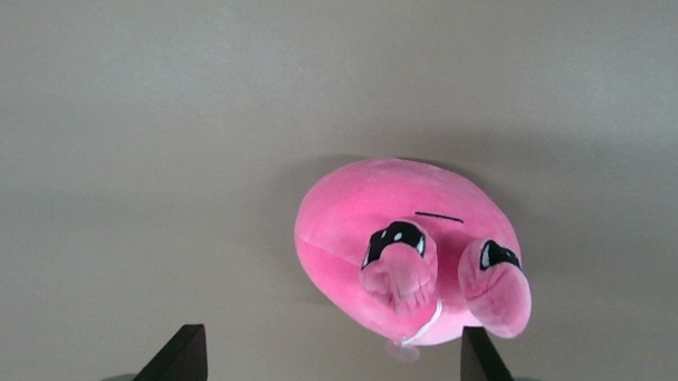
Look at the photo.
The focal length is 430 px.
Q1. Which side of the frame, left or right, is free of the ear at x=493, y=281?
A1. left

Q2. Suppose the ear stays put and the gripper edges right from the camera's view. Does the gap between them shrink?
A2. yes

